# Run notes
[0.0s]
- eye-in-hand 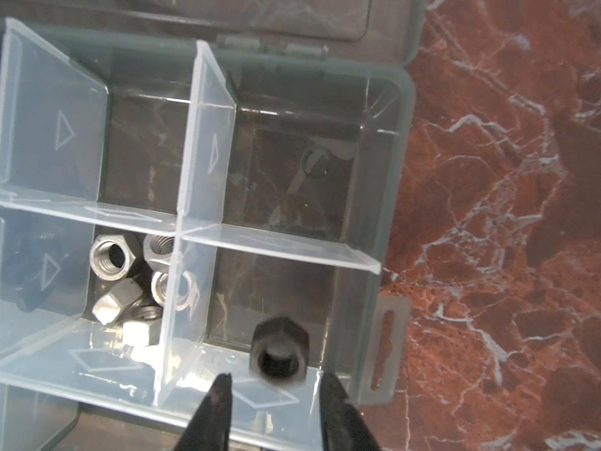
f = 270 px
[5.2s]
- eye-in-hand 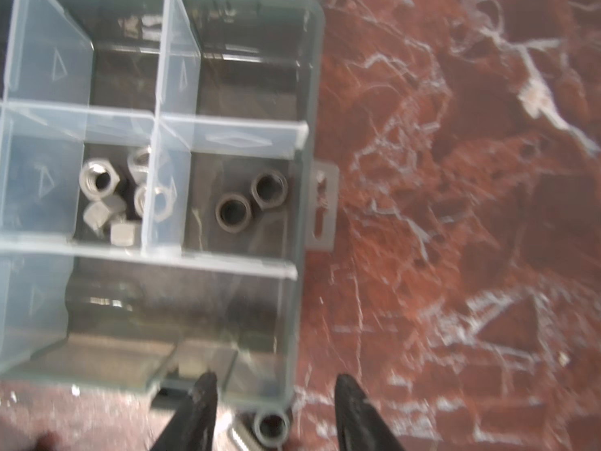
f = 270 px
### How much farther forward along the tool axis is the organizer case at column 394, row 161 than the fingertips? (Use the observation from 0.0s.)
3.8cm

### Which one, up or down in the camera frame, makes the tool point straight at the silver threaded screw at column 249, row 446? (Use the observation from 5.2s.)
down

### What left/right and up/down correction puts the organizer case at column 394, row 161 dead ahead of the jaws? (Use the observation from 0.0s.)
right: 4.6cm; up: 6.3cm

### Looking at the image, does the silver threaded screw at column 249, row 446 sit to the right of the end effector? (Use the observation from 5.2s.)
no

